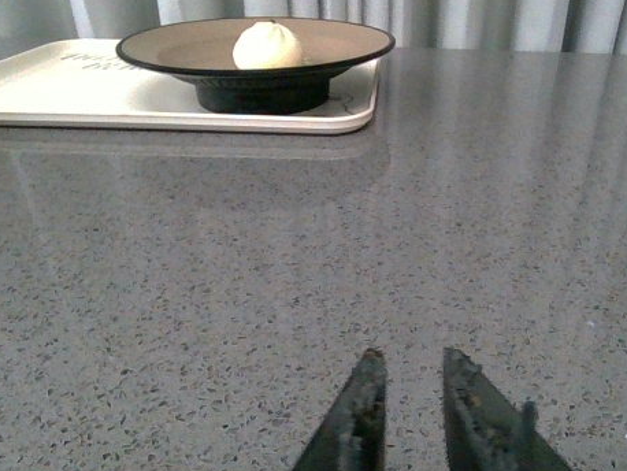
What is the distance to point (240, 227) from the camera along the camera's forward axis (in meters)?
0.288

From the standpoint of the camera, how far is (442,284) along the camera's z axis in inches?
9.41

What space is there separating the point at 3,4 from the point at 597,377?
847mm

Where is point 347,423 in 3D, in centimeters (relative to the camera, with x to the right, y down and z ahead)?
(0.5, 2.6, 7.6)

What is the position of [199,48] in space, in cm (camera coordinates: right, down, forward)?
(-10.3, -17.0, 50.5)

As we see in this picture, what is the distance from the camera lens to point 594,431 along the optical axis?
16.6cm

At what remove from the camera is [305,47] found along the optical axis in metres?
0.519

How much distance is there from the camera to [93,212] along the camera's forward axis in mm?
309

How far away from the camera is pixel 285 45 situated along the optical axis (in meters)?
0.438

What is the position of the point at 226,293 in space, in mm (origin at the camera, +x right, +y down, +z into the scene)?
(-37, 25, 238)

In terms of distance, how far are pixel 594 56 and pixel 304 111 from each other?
16.58 inches

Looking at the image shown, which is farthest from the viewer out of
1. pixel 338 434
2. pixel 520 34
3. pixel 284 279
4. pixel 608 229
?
pixel 520 34

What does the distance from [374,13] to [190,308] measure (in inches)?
21.56

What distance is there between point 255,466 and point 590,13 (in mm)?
679

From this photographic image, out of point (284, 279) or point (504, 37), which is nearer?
point (284, 279)

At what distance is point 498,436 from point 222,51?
1.628 ft

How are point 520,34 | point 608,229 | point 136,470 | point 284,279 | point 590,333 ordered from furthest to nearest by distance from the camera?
1. point 520,34
2. point 608,229
3. point 284,279
4. point 590,333
5. point 136,470

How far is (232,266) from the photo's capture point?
0.257 m

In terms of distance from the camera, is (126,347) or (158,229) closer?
(126,347)

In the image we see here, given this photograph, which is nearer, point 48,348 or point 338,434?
point 338,434

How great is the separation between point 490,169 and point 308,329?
0.645 feet

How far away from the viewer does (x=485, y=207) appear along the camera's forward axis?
302mm

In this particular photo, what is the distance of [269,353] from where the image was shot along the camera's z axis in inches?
8.04
